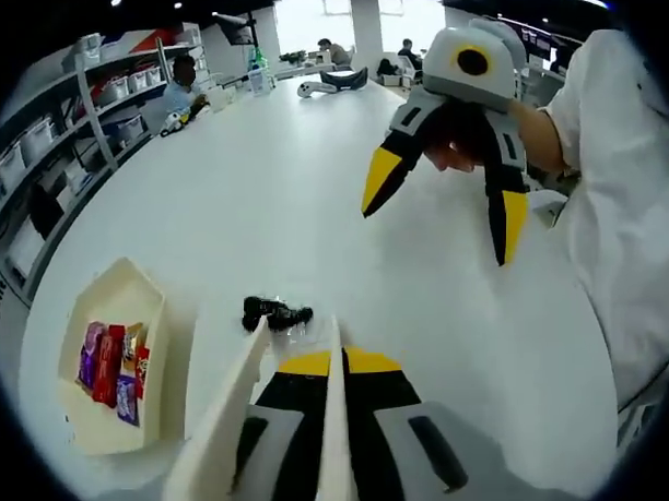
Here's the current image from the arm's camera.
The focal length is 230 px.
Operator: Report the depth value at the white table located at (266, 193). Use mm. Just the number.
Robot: 260
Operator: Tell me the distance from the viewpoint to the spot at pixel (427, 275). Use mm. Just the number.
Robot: 165
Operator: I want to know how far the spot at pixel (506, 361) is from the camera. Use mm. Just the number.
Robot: 110
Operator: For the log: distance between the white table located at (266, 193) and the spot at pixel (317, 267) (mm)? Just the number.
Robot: 132
